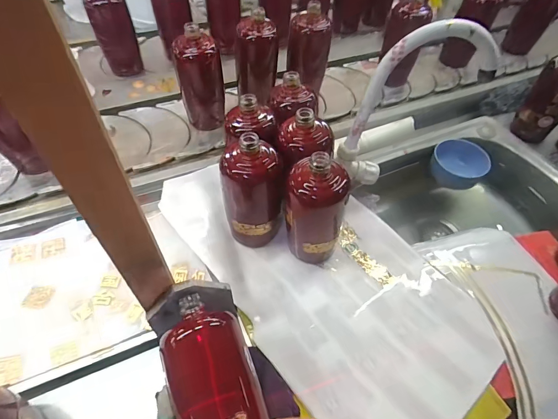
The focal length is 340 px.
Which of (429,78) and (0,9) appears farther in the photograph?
(429,78)

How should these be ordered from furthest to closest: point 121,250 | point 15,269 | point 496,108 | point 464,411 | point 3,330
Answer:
point 496,108 → point 15,269 → point 3,330 → point 464,411 → point 121,250

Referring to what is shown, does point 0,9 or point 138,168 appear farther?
point 138,168

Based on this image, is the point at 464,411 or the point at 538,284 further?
the point at 538,284

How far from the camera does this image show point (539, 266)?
1.801 ft

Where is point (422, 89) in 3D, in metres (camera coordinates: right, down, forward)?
(0.333, -0.279, 0.794)

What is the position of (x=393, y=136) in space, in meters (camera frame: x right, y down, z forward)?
(0.239, -0.152, 0.717)

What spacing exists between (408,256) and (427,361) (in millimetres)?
154

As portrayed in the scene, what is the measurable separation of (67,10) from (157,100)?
20.69 inches

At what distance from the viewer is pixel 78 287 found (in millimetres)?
500

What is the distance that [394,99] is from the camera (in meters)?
0.781

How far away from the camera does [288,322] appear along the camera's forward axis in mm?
473

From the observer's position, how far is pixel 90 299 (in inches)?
19.04

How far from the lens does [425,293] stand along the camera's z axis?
0.499 meters

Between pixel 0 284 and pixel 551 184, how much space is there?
3.230 ft

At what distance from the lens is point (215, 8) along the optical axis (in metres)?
0.796

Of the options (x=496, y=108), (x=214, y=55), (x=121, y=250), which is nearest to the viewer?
(x=121, y=250)

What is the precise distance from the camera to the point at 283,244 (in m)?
0.553

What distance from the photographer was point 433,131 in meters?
0.733

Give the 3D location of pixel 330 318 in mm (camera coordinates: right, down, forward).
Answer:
(71, 151, 474)

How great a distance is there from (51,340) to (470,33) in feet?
2.234

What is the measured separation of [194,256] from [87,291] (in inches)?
6.29

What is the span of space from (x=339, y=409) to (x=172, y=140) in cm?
53.9
